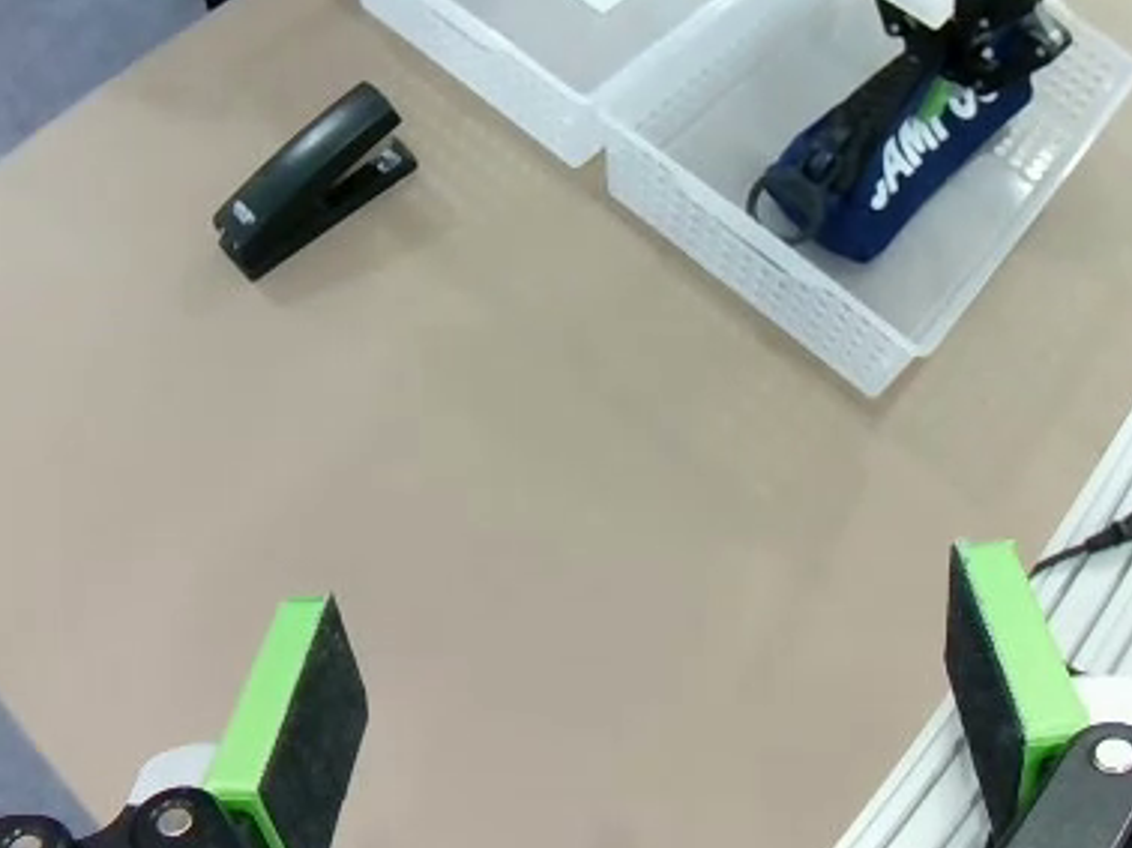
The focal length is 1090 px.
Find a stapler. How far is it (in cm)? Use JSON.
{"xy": [318, 178], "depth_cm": 56.3}
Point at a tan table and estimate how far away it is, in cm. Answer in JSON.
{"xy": [504, 516], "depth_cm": 52.0}
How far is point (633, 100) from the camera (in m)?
0.586
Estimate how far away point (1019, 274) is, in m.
0.613
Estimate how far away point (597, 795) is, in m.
0.454
